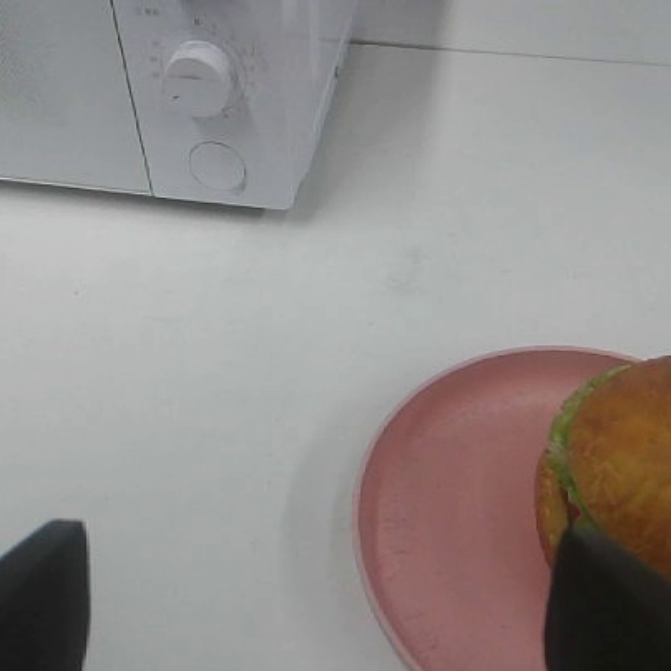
Input: In the direction the gripper is pointing, how far off is the pink plate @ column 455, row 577? Answer in millimetres.
Output: approx. 207mm
Input: my fingertips and the round button @ column 216, row 165, less than 200mm apart? Write 1 for yes and 0 for no.
Output: 0
Input: how much do we shift the wrist sideways to center the fingers on the pink plate
Answer in millimetres.
Output: 61mm to the right
